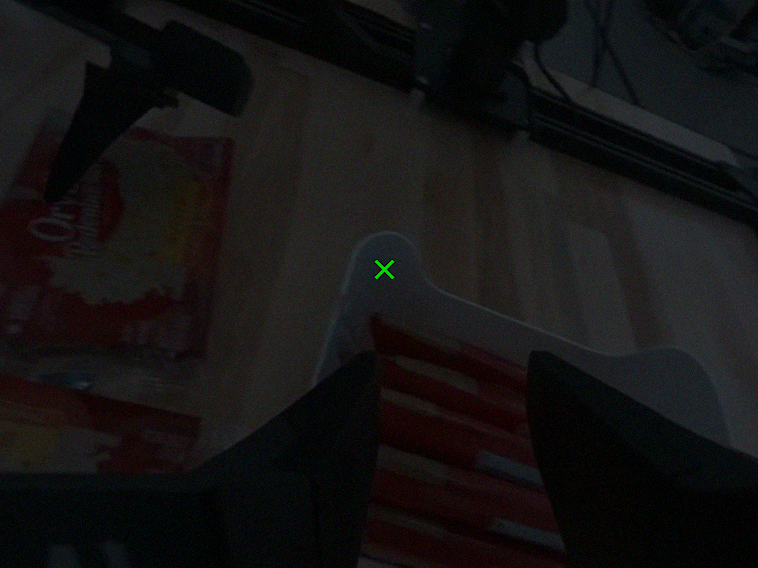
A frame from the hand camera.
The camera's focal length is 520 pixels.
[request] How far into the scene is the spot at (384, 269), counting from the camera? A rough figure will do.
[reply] 0.24m
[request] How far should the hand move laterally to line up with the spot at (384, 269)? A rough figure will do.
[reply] 0.02m to the left
